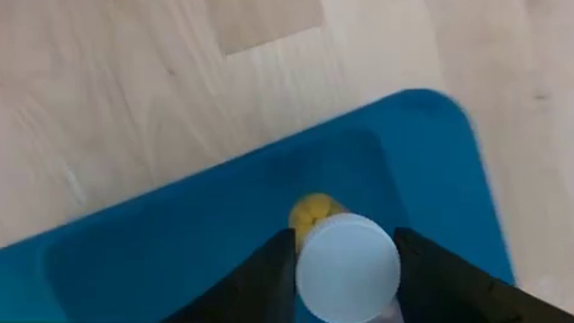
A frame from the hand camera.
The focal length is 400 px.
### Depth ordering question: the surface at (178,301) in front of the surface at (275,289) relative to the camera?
no

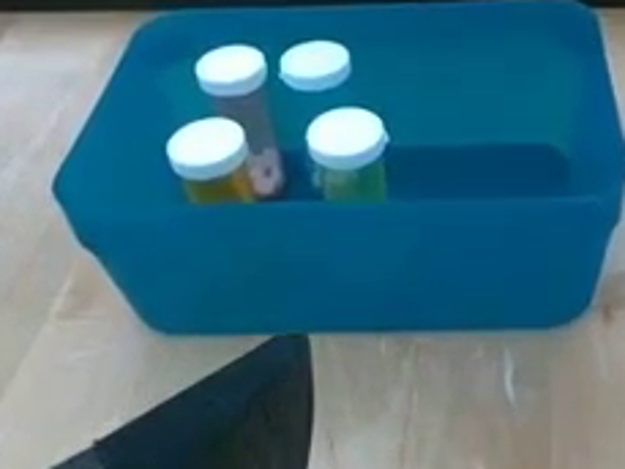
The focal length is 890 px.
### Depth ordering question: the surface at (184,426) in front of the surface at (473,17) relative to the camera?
yes

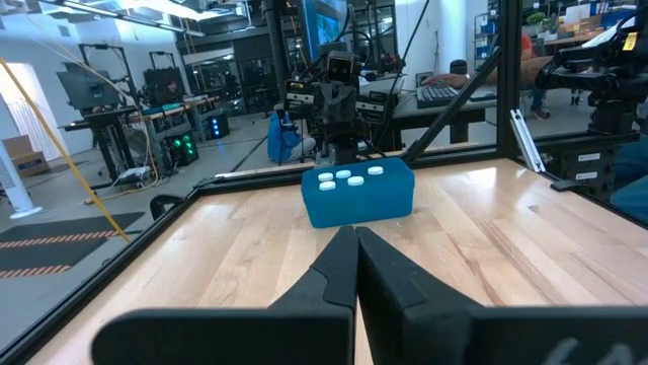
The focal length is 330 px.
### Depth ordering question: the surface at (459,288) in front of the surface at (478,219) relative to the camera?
yes

